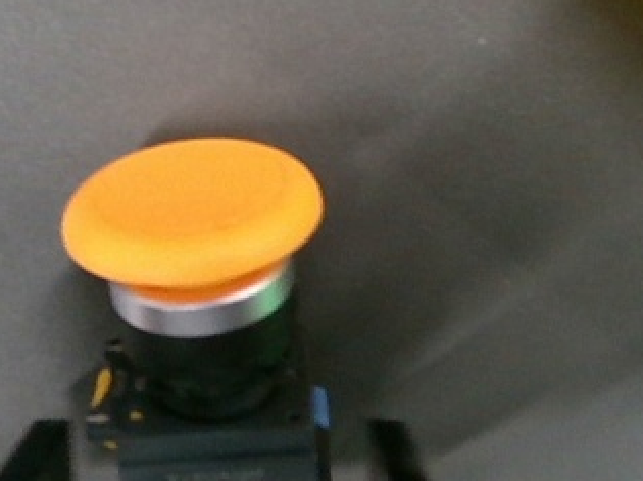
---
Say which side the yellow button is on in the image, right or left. Left.
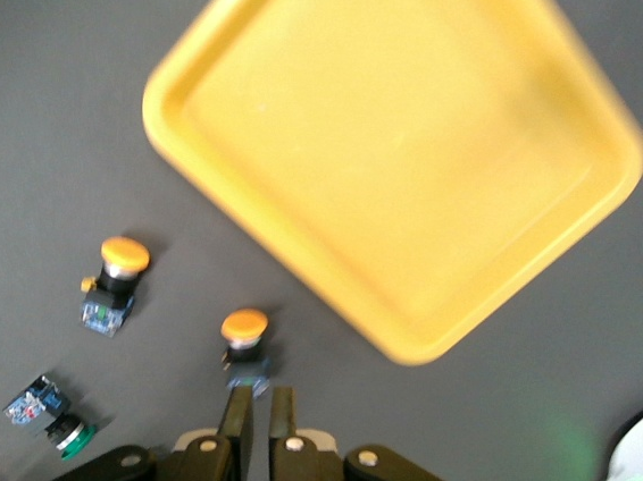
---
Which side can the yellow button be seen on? Left.
